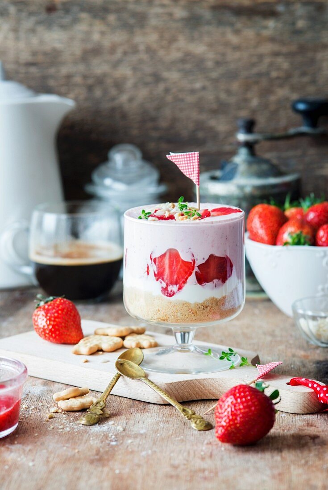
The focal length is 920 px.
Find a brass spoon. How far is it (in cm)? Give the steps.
Location: (141, 375)
Edge pixels: (118, 359), (208, 429)
Size in the image = sqrt((208 - 118)**2 + (429 - 359)**2) = 114 px
Real size ~ 8.0 cm
Depth = focal length * real size / size in the image = 920 * 8.0 / 114 = 64.6 cm
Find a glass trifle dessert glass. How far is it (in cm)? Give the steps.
Location: (184, 278)
Edge pixels: (180, 198), (186, 372)
Size in the image = sqrt((186 - 180)**2 + (372 - 198)**2) = 174 px
Real size ~ 12.5 cm
Depth = focal length * real size / size in the image = 920 * 12.5 / 174 = 66.1 cm
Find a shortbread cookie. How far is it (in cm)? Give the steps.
Location: (97, 344)
Edge pixels: (72, 348), (122, 341)
Size in the image = sqrt((122 - 72)**2 + (348 - 341)**2) = 50 px
Real size ~ 3.9 cm
Depth = focal length * real size / size in the image = 920 * 3.9 / 50 = 71.8 cm
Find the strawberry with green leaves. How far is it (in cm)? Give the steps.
Location: (245, 414)
Edge pixels: (218, 439), (276, 389)
Size in the image = sqrt((276 - 218)**2 + (439 - 389)**2) = 77 px
Real size ~ 4.8 cm
Depth = focal length * real size / size in the image = 920 * 4.8 / 77 = 57.4 cm
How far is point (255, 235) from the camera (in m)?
0.834
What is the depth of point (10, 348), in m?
0.717
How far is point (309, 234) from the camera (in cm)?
80.8
